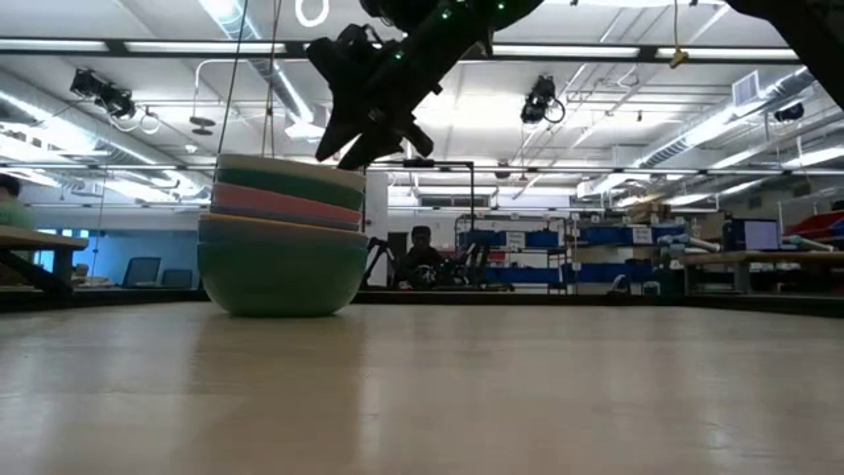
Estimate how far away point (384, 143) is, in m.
0.48
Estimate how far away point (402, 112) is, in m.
0.45
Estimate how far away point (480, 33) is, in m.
0.42
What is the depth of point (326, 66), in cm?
38.2
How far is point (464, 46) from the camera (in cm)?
43.7
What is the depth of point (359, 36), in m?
0.45
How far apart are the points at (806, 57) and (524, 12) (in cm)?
26.9
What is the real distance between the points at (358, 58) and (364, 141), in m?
0.09
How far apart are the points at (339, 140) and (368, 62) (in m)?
0.09
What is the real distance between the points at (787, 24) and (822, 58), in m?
0.04
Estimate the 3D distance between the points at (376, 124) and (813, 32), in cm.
42.3
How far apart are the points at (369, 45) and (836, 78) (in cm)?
44.2
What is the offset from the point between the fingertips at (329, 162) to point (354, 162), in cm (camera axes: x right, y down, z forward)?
2.8, -0.1, 0.4
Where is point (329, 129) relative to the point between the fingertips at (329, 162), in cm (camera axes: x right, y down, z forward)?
0.6, -3.0, -2.7
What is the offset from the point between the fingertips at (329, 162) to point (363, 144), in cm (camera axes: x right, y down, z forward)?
3.7, -2.2, 0.8
